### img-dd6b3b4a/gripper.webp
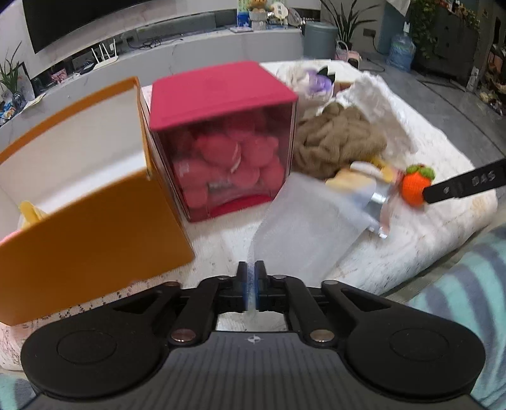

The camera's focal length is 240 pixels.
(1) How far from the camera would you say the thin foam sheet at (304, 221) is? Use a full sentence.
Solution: The range from the camera to the thin foam sheet at (304, 221) is 22.3 centimetres.
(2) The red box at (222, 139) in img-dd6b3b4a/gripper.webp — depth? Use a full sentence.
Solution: The red box at (222, 139) in img-dd6b3b4a/gripper.webp sits 19.6 centimetres from the camera.
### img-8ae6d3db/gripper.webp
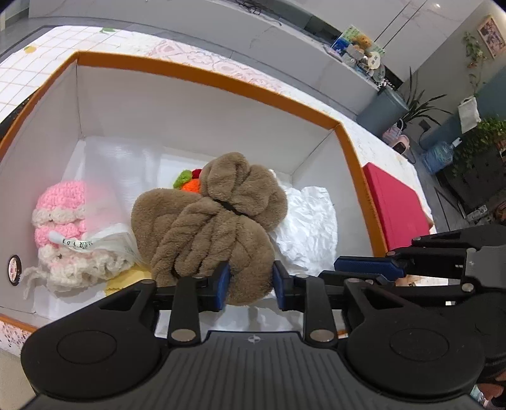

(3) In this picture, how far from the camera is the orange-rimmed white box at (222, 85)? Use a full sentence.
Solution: The camera is separated from the orange-rimmed white box at (222, 85) by 19.7 centimetres.
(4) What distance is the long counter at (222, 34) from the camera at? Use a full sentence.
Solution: In this image, the depth of the long counter at (222, 34) is roughly 123.6 centimetres.
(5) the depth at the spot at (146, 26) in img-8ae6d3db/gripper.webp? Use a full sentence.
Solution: Looking through the camera, the spot at (146, 26) in img-8ae6d3db/gripper.webp is about 112.8 centimetres away.
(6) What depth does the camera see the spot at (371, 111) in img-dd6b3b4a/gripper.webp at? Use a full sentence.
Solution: The spot at (371, 111) in img-dd6b3b4a/gripper.webp has a depth from the camera of 25.7 centimetres.
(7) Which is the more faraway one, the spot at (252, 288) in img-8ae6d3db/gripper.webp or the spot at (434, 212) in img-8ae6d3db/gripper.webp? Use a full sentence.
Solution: Comparing the spot at (434, 212) in img-8ae6d3db/gripper.webp and the spot at (252, 288) in img-8ae6d3db/gripper.webp, the more distant object is the spot at (434, 212) in img-8ae6d3db/gripper.webp.
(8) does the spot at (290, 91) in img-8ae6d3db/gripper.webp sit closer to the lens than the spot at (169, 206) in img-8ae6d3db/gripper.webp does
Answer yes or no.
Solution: no
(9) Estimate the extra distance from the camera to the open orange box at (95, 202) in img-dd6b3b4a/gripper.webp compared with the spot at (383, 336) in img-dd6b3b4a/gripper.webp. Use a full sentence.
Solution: Relative to the spot at (383, 336) in img-dd6b3b4a/gripper.webp, the open orange box at (95, 202) in img-dd6b3b4a/gripper.webp is further back by 7.5 centimetres.
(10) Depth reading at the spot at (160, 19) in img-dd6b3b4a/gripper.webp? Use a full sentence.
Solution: Along the camera's viewing axis, the spot at (160, 19) in img-dd6b3b4a/gripper.webp is 122.1 centimetres out.
